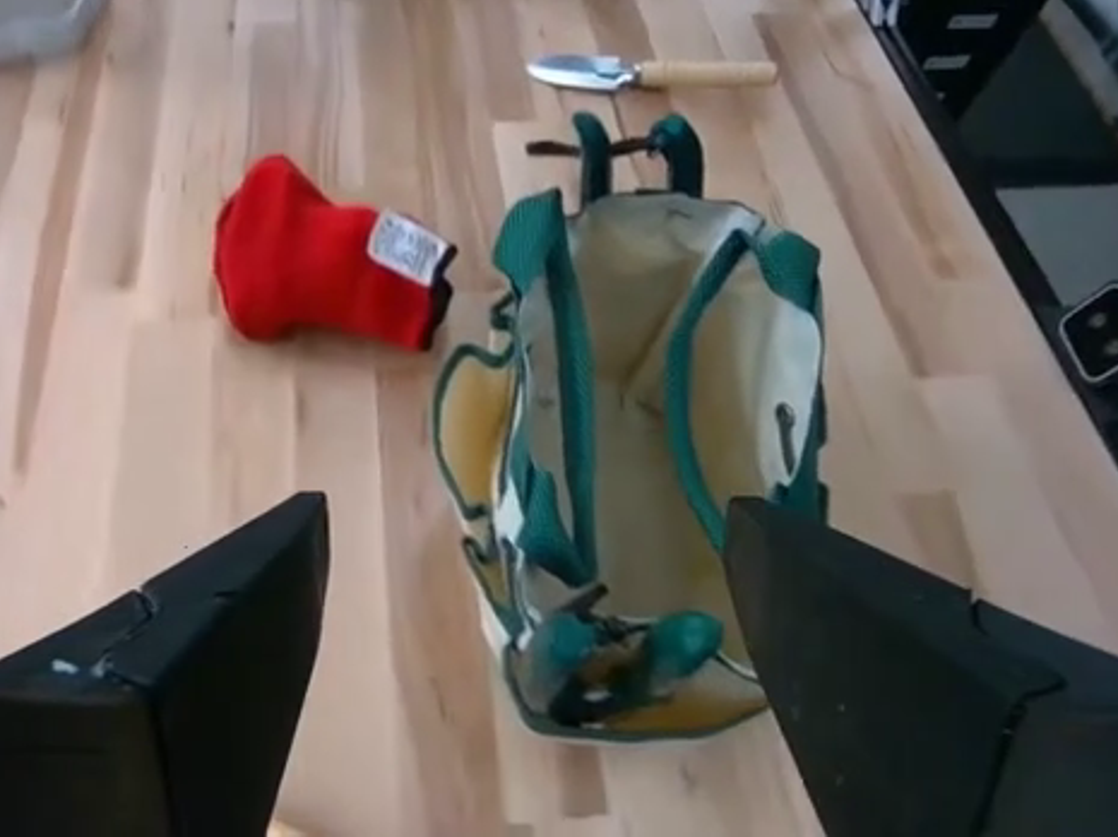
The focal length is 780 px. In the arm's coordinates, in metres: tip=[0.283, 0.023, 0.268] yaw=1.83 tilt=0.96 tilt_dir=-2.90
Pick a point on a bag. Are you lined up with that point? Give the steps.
Bag: pixel (614, 657)
Going straight down, the gripper lands at: (474, 819)
Offset right in the image: about 0.036 m
Offset up in the image: about 0.023 m
Image right, in the arm's axes = (cos(yaw), sin(yaw)) = (cos(1.83), sin(1.83)) = (-0.256, 0.967)
Image up, in the arm's axes = (-sin(yaw), cos(yaw)) = (-0.967, -0.256)
Move = offset right * image right + offset up * image up = 0.036 * (-0.256, 0.967) + 0.023 * (-0.967, -0.256) = (-0.031, 0.029) m
New position = tip + move = (0.283, 0.023) + (-0.031, 0.029) = (0.252, 0.052) m
Distance to move = sqrt((-0.031)^2 + 0.029^2) = 0.042 m
Lined up (within 0.02 m)? 0.042 >= 0.02, so no
